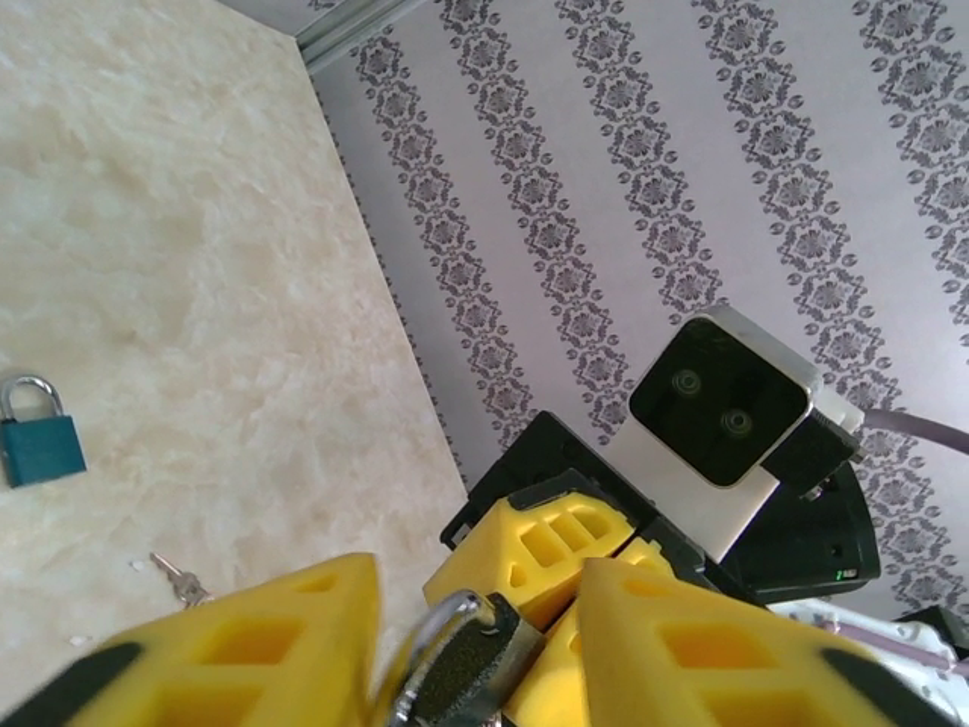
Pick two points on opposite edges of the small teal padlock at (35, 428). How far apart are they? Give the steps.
Real span ≈ 6.2 cm
Opposite edges: (22, 374), (48, 479)
Apparent span = √((48 − 22)² + (479 − 374)²) = 108 px
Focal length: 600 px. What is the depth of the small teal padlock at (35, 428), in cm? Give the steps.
Distance from the camera = focal length × real span / apparent span = 600 × 6.2 / 108 = 34.4 cm
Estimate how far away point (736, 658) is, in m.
0.072
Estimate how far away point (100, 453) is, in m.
0.368
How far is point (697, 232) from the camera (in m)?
0.685
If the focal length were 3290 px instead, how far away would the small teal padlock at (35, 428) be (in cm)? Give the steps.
Distance from the camera = focal length × real span / apparent span = 3290 × 6.2 / 108 = 188.9 cm
